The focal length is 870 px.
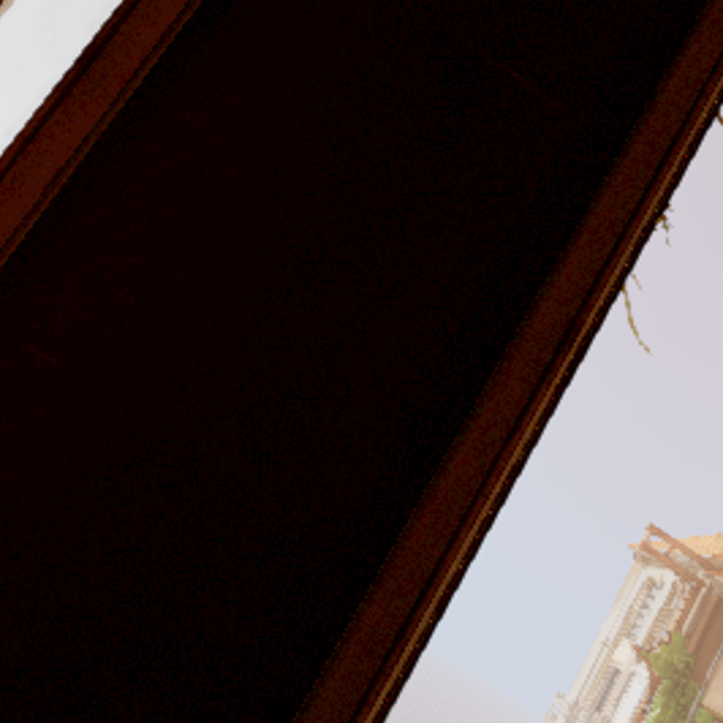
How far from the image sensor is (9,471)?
5.24 ft

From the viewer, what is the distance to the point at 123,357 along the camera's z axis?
166 cm

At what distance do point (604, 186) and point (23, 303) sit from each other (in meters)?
1.16

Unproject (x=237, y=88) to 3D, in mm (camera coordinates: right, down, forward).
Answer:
(-256, -565, 1800)

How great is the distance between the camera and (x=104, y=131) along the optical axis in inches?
69.3

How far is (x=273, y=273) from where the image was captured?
5.62ft

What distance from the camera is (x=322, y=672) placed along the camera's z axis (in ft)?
5.00

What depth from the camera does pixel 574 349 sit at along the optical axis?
1665 millimetres

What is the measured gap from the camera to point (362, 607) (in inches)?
60.3

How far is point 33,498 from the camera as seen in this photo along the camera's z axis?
159 centimetres

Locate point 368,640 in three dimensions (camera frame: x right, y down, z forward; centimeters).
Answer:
(1, 49, 152)

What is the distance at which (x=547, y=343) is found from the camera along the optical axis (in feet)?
5.45

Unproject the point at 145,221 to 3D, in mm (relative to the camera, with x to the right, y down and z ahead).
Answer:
(-427, -277, 1723)

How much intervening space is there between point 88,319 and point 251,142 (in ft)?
1.58
